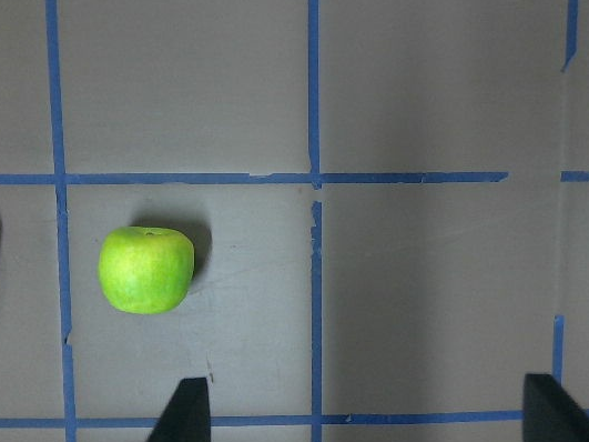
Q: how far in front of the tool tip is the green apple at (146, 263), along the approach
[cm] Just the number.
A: 26.0
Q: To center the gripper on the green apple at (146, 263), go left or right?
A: left
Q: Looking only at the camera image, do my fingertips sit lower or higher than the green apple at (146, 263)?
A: lower
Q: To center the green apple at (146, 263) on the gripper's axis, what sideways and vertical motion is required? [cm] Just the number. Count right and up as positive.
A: (-15.9, -2.3)
